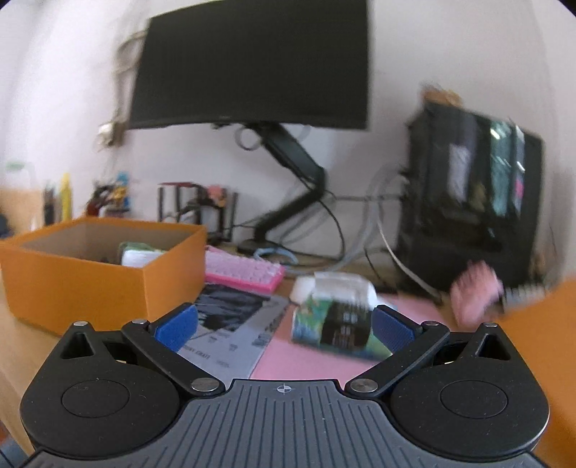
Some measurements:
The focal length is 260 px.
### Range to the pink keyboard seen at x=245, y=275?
52.0 centimeters.

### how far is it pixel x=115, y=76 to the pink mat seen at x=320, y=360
123.4 centimeters.

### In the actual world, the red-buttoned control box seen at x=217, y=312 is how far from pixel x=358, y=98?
Not visible.

